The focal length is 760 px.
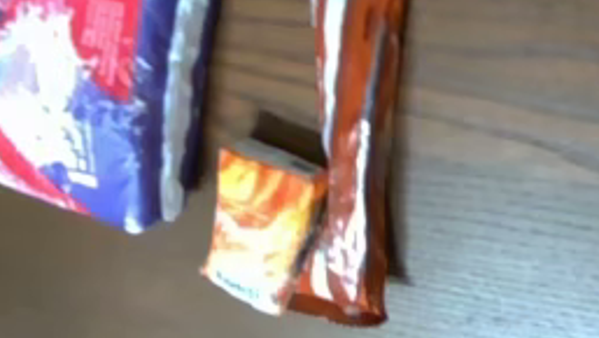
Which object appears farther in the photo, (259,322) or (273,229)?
(259,322)

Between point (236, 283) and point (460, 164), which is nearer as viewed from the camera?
point (460, 164)

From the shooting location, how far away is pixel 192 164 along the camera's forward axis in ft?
1.356

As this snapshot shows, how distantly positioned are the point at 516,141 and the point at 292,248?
0.383 ft

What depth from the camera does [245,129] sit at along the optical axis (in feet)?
1.307

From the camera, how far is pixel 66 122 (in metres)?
0.370

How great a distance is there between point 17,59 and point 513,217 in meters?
0.250

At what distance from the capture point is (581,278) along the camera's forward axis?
0.328m

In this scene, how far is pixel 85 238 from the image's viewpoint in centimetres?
47.9

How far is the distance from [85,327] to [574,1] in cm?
35.9

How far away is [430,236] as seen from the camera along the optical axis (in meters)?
0.360

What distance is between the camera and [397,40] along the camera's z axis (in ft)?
1.103

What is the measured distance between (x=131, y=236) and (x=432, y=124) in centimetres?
20.4

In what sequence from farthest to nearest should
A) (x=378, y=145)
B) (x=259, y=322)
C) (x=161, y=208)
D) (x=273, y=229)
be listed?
(x=259, y=322)
(x=161, y=208)
(x=273, y=229)
(x=378, y=145)

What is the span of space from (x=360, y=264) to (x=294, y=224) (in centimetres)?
3.7

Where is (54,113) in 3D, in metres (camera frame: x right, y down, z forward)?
(-0.117, -0.028, 0.371)

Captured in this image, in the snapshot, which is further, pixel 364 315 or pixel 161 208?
pixel 161 208

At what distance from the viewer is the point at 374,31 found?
324 millimetres

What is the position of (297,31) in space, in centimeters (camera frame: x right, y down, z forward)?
(-0.1, -6.8, 36.9)

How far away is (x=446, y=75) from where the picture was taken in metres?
0.337

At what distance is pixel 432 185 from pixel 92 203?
0.172 metres

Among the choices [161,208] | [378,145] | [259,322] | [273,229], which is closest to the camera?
[378,145]

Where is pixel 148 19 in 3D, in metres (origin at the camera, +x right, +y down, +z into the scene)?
(-0.069, -0.069, 0.348)
